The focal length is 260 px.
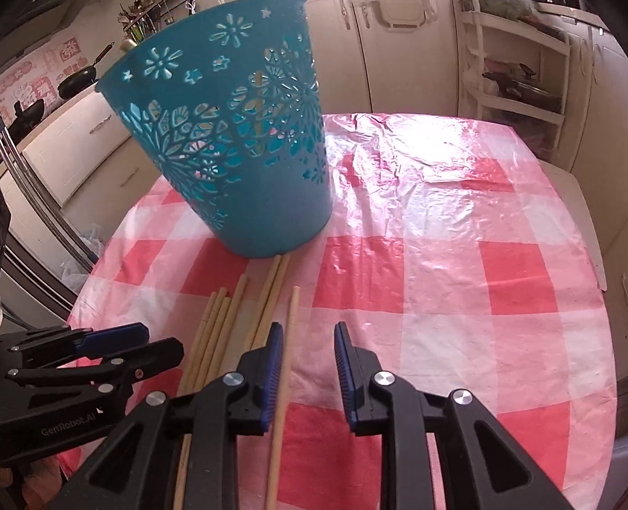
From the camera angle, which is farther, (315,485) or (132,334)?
(132,334)

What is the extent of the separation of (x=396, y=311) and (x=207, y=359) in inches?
4.70

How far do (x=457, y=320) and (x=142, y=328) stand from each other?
20.9cm

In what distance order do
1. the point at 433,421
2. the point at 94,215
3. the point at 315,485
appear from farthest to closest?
the point at 94,215 → the point at 315,485 → the point at 433,421

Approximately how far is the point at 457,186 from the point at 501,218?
1.91 inches

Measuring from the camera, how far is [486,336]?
0.375 ft

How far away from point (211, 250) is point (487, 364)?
215mm

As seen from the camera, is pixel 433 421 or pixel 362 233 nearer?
pixel 433 421

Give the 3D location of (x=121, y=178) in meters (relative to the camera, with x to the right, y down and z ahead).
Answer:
(-0.938, -0.388, 0.954)

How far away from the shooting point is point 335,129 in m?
0.291

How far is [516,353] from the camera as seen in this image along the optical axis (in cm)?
10.2

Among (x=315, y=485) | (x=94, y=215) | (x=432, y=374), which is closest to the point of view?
(x=315, y=485)

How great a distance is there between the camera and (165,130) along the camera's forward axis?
0.315 feet

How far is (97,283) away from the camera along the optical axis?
0.707 feet

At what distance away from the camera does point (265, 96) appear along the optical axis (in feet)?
0.332

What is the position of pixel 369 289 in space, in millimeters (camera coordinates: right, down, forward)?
(34, 21, 151)

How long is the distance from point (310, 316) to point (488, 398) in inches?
4.45

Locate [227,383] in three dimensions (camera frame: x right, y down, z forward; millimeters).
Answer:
(-28, 42, 73)

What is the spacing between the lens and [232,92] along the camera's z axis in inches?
3.60

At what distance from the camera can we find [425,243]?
6.42 inches

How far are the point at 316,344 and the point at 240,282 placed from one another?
0.071 m

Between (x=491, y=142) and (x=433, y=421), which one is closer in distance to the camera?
(x=433, y=421)

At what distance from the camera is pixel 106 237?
0.914 meters
